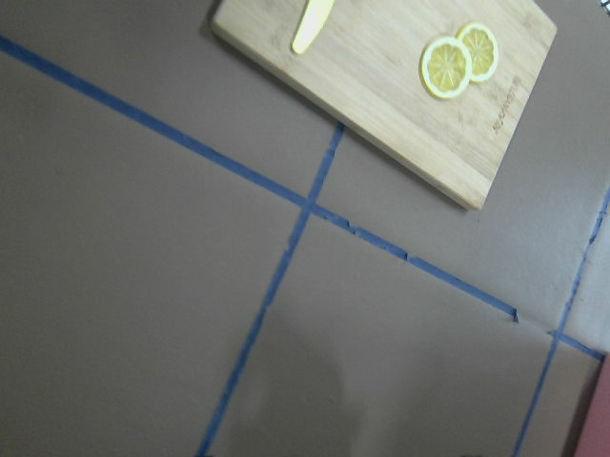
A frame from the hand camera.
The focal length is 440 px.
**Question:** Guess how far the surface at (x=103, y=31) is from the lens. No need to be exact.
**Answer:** 342 mm

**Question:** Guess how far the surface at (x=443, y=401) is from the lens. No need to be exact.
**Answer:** 506 mm

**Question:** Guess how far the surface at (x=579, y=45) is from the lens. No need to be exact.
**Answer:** 550 mm

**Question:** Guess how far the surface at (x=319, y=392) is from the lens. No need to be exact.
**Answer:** 442 mm

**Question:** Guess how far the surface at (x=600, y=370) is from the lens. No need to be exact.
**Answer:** 615 mm

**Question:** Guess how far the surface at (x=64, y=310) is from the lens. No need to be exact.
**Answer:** 346 mm

